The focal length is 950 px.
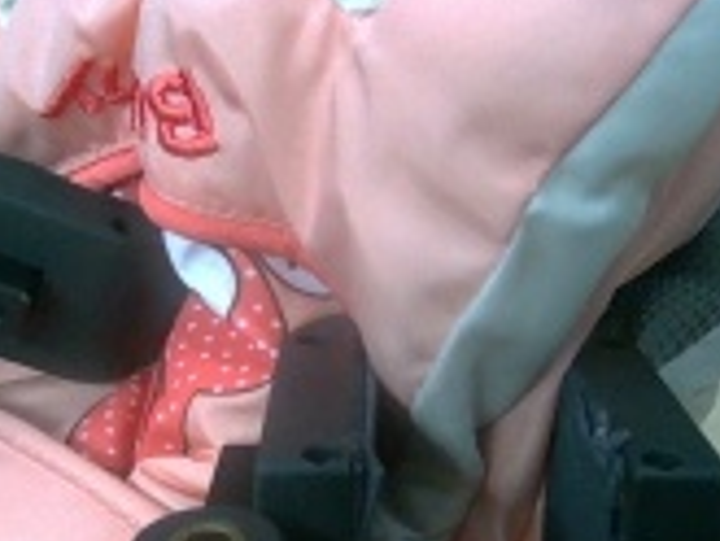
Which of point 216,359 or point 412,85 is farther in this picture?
point 216,359

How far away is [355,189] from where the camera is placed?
0.281 ft

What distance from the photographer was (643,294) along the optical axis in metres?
0.103

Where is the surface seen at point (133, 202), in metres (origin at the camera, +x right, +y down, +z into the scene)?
(-0.024, -0.007, 0.101)

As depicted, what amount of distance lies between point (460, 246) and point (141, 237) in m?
0.034

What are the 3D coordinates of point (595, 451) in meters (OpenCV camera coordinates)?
(0.020, 0.015, 0.079)

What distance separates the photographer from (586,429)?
3.21 inches

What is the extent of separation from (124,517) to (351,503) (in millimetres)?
38

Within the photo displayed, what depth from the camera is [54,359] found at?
0.323 ft

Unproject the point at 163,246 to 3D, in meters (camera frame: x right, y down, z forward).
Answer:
(-0.021, -0.002, 0.100)

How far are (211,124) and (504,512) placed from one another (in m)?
0.048

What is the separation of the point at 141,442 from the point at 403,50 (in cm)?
5.6

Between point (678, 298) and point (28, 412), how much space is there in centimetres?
7.8

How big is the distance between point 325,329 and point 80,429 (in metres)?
0.037

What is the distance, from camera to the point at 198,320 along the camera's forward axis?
0.101m

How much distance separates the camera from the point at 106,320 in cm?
9.7

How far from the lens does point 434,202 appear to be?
82mm

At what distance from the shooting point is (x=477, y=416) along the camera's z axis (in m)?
0.089

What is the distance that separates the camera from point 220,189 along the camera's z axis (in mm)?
97

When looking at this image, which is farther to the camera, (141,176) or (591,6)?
(141,176)

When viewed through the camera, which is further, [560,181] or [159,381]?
[159,381]
